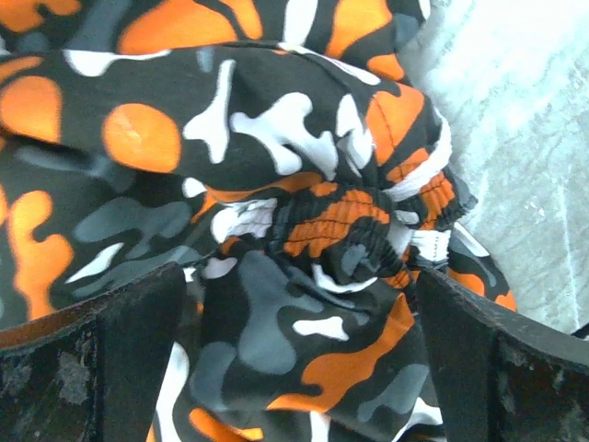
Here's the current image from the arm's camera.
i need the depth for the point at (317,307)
Approximately 14 centimetres.

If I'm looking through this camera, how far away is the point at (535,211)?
That's 20 centimetres.

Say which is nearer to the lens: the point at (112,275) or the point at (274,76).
The point at (274,76).

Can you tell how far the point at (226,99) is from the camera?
13 centimetres or so.

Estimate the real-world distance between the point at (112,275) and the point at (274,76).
It's about 10 centimetres.

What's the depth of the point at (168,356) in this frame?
It's roughly 13 centimetres from the lens.

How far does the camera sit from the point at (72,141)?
Looks like 13 centimetres.

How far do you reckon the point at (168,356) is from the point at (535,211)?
The distance is about 19 centimetres.

